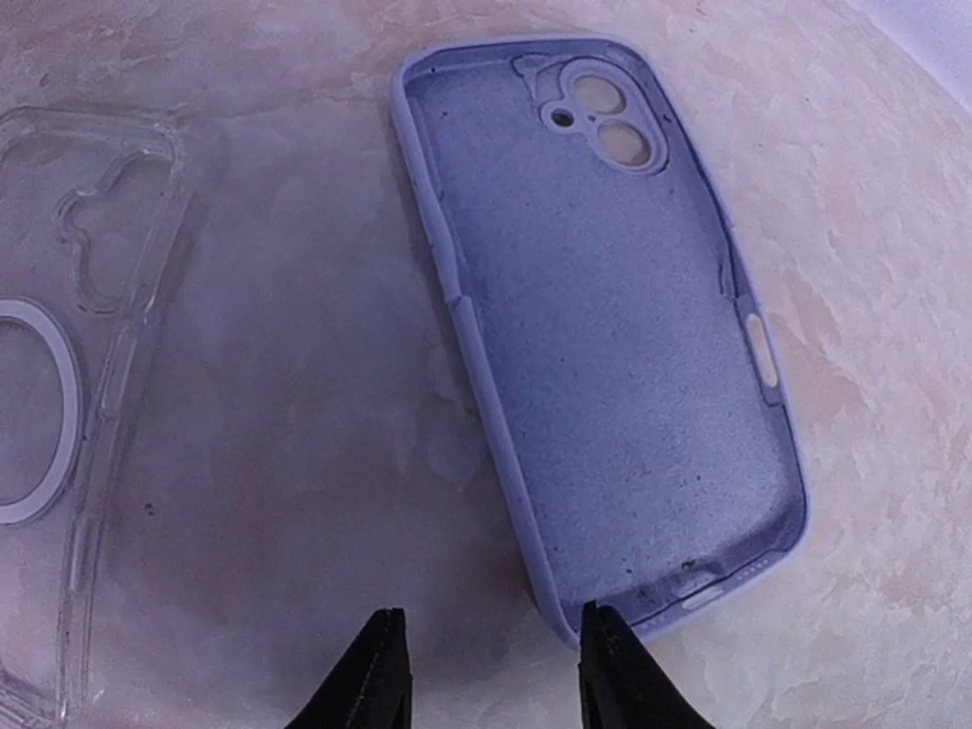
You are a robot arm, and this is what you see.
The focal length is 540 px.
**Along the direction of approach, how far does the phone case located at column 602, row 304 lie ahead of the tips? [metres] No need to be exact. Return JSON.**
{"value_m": 0.06}

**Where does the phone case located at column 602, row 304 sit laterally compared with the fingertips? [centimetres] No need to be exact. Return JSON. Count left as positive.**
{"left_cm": -3}

